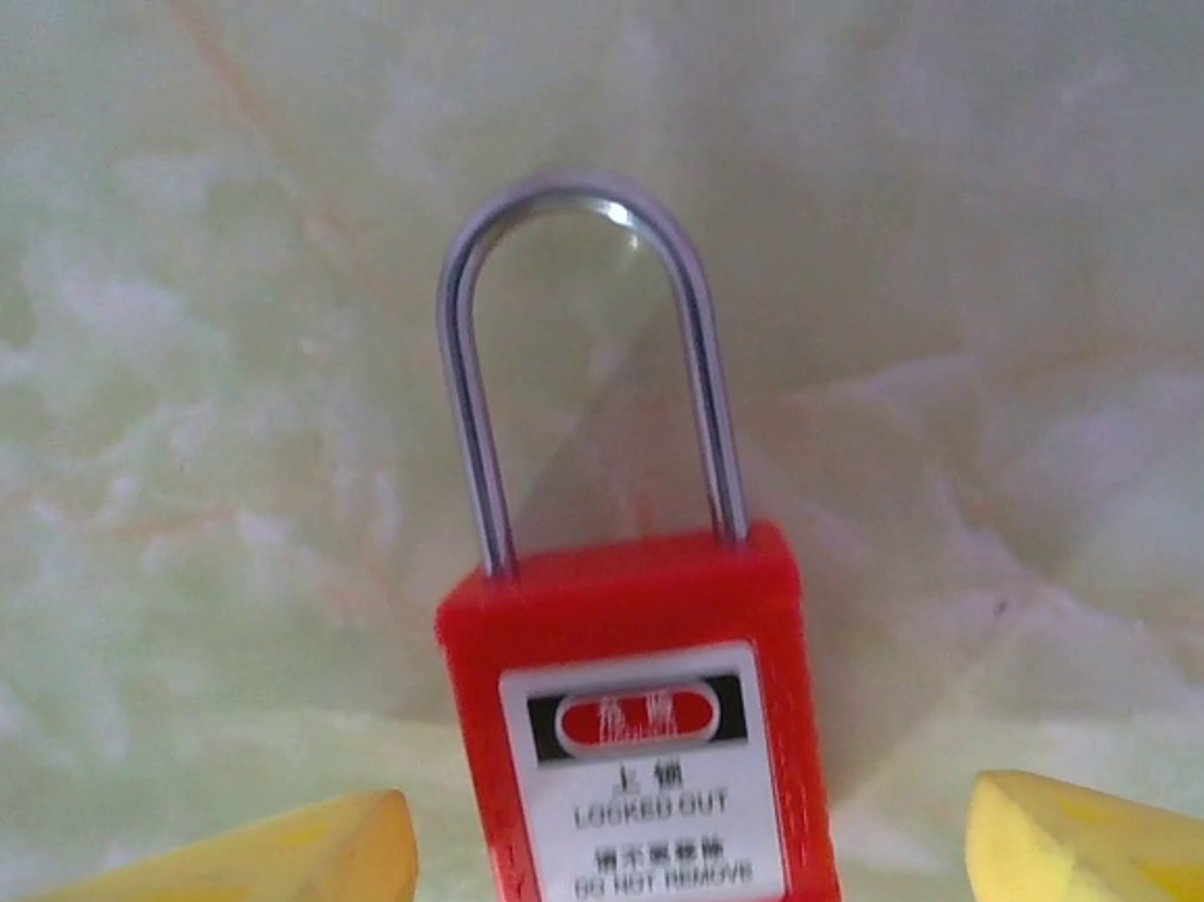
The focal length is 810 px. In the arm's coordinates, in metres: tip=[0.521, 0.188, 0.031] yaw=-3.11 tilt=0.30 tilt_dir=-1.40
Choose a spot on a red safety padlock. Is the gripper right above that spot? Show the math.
Red safety padlock: at (642, 782)
Going straight down, the gripper lands at: (687, 819)
Gap right in the image ≈ -0.005 m
Gap up in the image ≈ 0.007 m
Image right, in the arm's axes = (cos(yaw), sin(yaw)) = (cos(-3.11), sin(-3.11)) = (-1.000, -0.032)
Image up, in the arm's axes = (-sin(yaw), cos(yaw)) = (0.032, -1.000)
Move = gap right × image right + gap up × image up = -0.005 × (-1.000, -0.032) + 0.007 × (0.032, -1.000) = (0.005, -0.007) m
Target = tip + move = (0.521, 0.188) + (0.005, -0.007) = (0.526, 0.181) m
Length of the move = √(0.005² + (-0.007)²) = 0.009 m
Lined up (within 0.02 m)? 0.009 < 0.02, so yes
